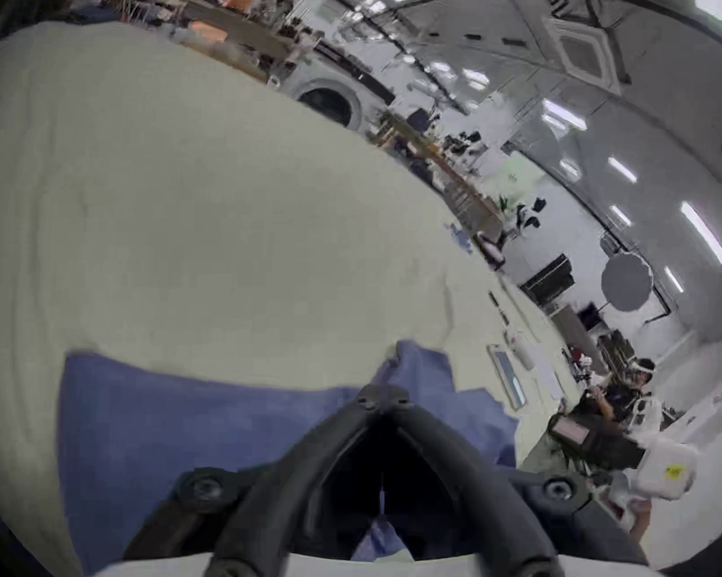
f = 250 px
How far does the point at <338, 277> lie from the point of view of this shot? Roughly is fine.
~30cm
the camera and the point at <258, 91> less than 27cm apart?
No
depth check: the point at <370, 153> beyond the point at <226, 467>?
Yes
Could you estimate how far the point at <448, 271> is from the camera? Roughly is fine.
~58cm
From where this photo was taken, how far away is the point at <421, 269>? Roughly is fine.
~48cm
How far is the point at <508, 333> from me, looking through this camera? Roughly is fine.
~57cm
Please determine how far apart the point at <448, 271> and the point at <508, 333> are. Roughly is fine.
~23cm
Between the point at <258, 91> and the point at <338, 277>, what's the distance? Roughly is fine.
~69cm
